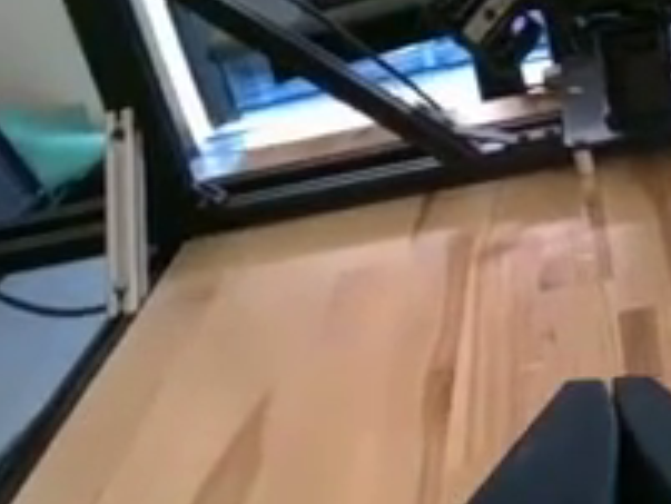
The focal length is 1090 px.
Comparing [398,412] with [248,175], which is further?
[248,175]

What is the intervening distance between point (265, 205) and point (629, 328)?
347 mm

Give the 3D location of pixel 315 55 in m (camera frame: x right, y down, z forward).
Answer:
(-0.011, -0.138, 0.767)

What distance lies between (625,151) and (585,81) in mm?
119

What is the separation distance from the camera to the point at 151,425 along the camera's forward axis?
1.996 feet

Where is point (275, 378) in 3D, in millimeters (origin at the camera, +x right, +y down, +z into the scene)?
(-30, 70, 614)

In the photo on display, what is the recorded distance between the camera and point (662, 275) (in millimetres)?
587

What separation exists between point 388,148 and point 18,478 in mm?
381

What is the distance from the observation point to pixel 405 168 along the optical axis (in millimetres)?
792

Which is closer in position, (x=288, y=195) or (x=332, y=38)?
(x=288, y=195)

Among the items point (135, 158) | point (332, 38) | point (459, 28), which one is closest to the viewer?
point (459, 28)

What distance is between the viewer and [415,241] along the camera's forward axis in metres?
0.719

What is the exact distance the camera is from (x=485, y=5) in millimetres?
521

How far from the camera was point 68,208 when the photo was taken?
0.910 m

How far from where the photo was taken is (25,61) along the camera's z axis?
369.6cm

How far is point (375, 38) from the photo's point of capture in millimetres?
1121

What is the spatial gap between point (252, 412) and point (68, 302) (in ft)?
0.868

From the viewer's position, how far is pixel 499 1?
1.701ft

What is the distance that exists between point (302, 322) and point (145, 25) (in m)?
0.260

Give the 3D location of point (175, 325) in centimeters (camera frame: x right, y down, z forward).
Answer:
(-9.7, 4.6, 71.5)

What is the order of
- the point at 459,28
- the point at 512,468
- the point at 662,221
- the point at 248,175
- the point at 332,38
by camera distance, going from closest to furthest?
the point at 512,468 → the point at 459,28 → the point at 662,221 → the point at 248,175 → the point at 332,38

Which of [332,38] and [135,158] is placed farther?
[332,38]
